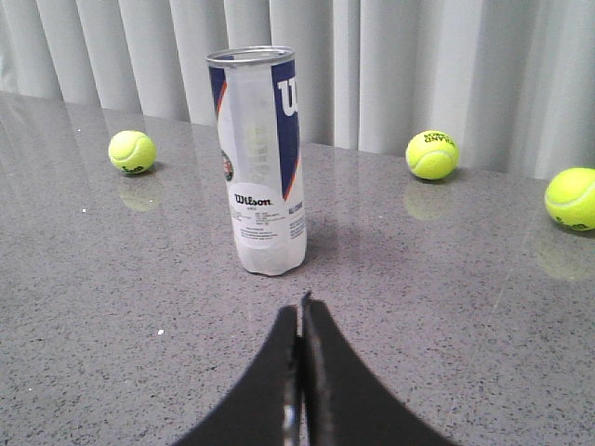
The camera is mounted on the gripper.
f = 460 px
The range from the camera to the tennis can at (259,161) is 15 inches.
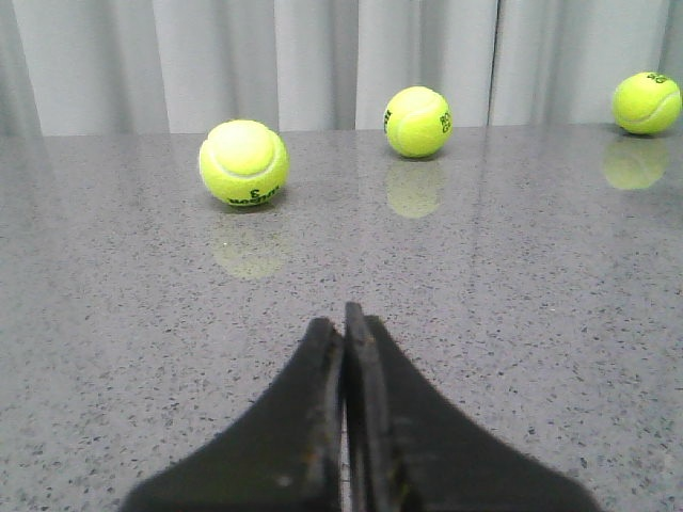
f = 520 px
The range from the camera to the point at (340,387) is 4 inches.
